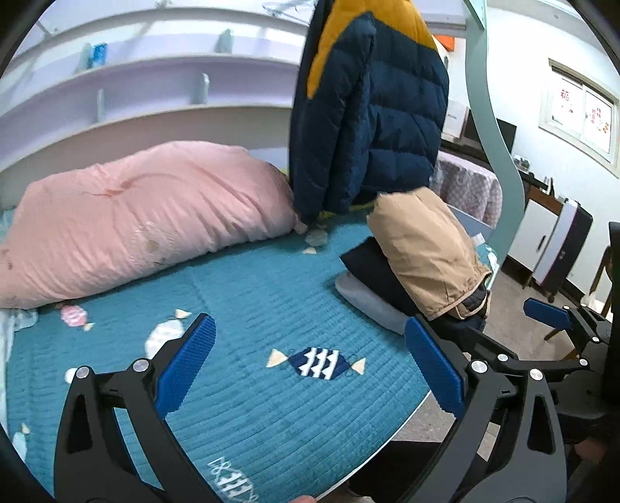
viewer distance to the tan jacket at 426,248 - 370 mm
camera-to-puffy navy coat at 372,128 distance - 543 mm
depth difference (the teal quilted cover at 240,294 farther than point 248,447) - 257 mm
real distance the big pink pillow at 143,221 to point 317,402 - 485 mm
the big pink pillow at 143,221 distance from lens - 420 mm
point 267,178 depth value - 601 mm
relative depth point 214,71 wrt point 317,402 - 457 mm
